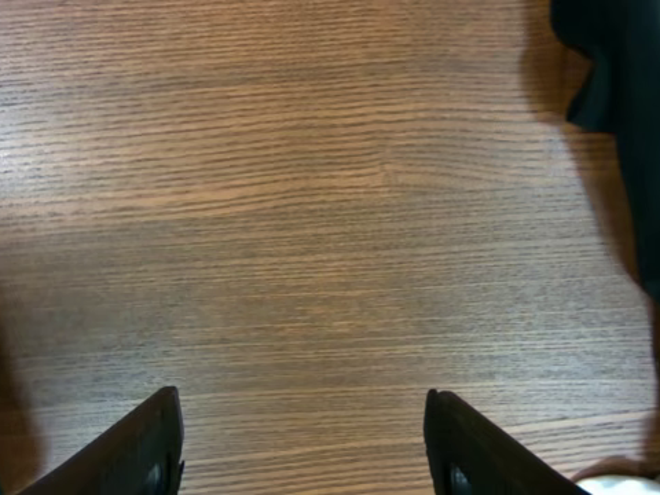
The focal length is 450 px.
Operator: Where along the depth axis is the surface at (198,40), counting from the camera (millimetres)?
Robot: Somewhere near 173 millimetres.
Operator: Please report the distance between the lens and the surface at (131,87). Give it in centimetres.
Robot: About 17.4 centimetres.
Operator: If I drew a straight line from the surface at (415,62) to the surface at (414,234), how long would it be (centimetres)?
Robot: That's roughly 7.1 centimetres.
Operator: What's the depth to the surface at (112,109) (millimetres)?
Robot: Estimated at 175 millimetres.
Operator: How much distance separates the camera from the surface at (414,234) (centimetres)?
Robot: It's 19.7 centimetres away.
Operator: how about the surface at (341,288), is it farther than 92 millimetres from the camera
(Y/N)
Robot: Y
